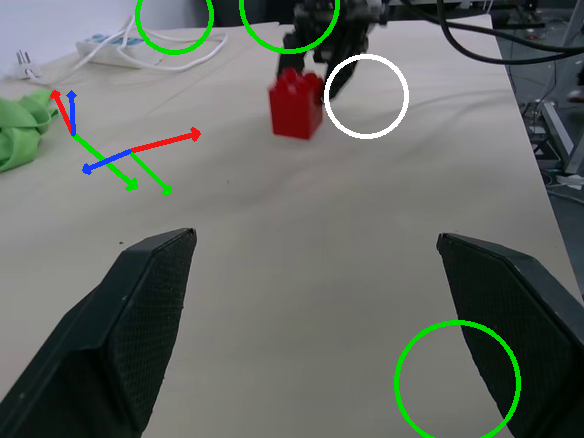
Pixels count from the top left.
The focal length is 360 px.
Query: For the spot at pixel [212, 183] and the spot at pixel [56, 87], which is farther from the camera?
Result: the spot at pixel [56, 87]
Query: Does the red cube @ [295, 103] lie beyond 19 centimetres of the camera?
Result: yes
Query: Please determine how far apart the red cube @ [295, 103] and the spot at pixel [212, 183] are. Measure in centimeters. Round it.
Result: 11 centimetres
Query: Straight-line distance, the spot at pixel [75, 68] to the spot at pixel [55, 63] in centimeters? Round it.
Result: 5 centimetres
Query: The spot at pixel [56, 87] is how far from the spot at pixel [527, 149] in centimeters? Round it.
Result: 68 centimetres
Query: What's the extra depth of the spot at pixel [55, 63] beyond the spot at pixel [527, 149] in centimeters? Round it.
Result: 34 centimetres
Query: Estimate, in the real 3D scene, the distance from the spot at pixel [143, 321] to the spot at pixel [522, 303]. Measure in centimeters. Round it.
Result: 7 centimetres
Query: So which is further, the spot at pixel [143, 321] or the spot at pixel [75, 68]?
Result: the spot at pixel [75, 68]
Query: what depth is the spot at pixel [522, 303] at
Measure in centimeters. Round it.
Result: 7 centimetres
